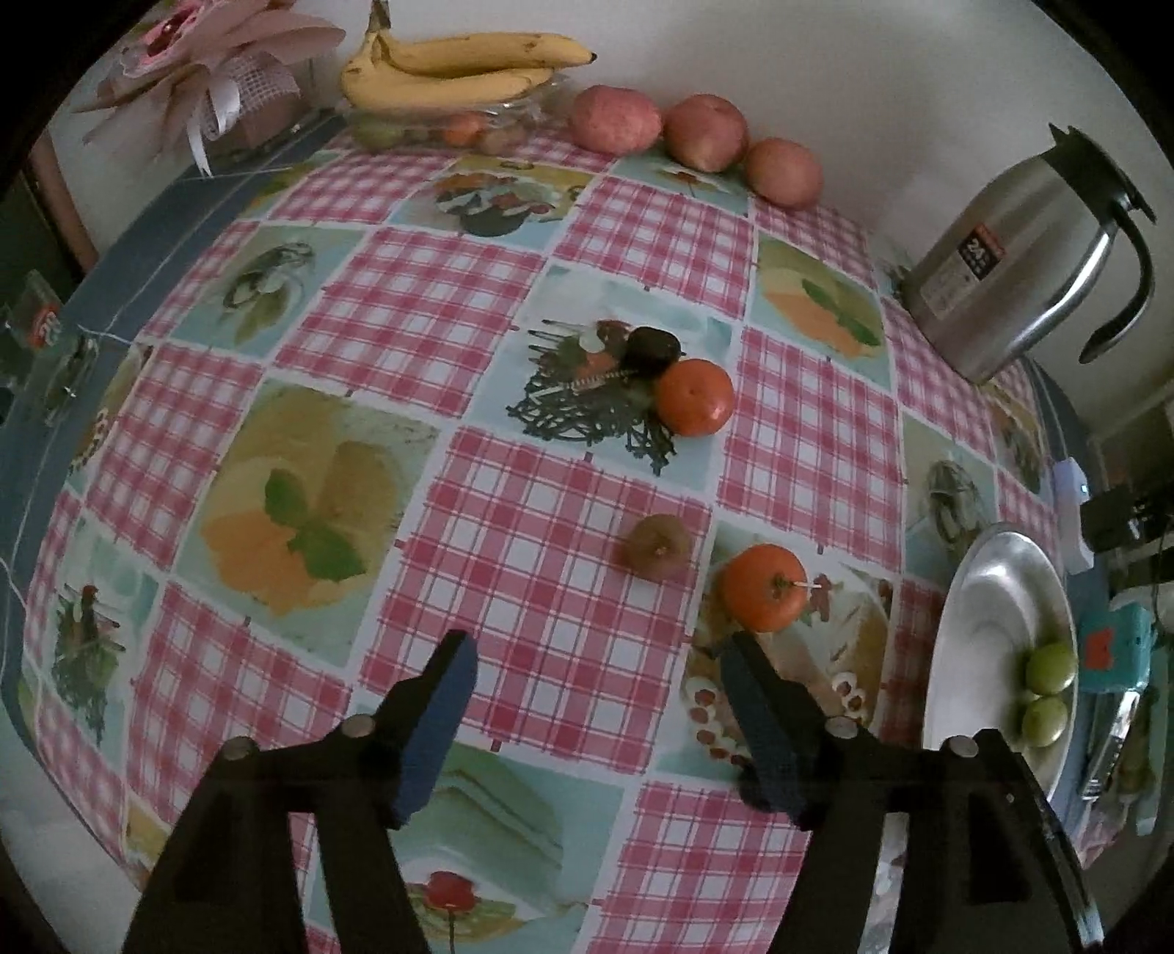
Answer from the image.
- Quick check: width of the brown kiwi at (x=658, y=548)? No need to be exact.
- 3 cm.
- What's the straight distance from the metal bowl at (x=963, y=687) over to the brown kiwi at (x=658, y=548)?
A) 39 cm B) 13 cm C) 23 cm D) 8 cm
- C
